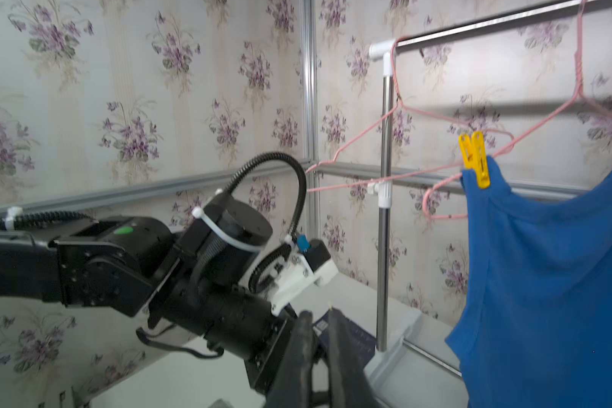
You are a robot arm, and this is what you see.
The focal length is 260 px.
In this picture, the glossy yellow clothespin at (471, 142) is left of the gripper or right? Right
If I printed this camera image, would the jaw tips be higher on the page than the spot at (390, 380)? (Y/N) Y
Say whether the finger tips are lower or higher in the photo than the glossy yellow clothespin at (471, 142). Lower
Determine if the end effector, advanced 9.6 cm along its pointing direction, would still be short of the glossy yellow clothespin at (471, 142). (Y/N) Y
